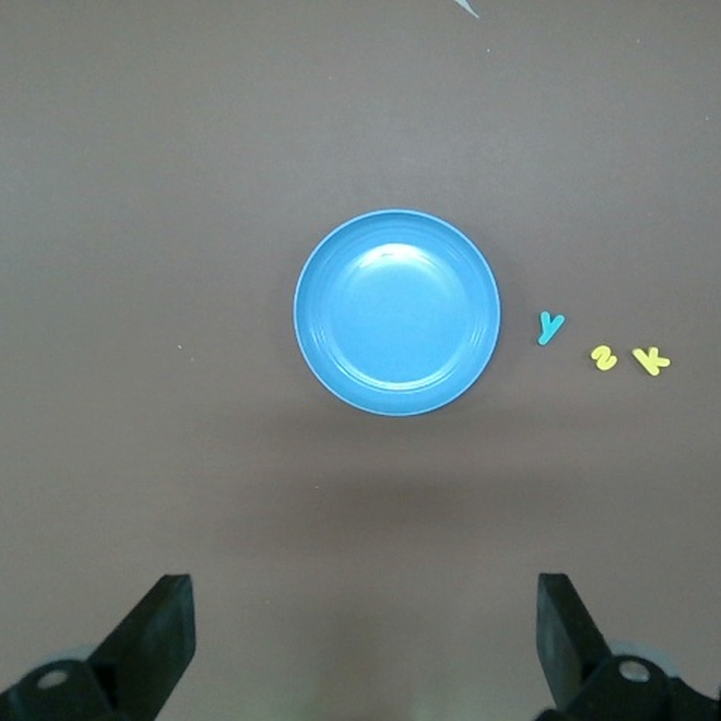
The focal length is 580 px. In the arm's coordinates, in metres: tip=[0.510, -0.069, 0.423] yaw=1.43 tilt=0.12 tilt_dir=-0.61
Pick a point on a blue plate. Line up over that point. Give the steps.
Blue plate: at (397, 299)
Spot straight below the gripper: (416, 348)
Offset right in the picture ~ -0.018 m
Offset up in the picture ~ 0.048 m
Picture right, in the arm's axes = (cos(yaw), sin(yaw)) = (cos(1.43), sin(1.43)) = (0.140, 0.990)
Picture up, in the arm's axes = (-sin(yaw), cos(yaw)) = (-0.990, 0.140)
Move = offset right * picture right + offset up * picture up = -0.018 * (0.140, 0.990) + 0.048 * (-0.990, 0.140) = (-0.050, -0.011) m
New position = tip + move = (0.510, -0.069) + (-0.050, -0.011) = (0.460, -0.080) m
Length of the move = sqrt((-0.050)**2 + (-0.011)**2) = 0.051 m
Lined up already (within 0.02 m)? 0.051 >= 0.02, so no
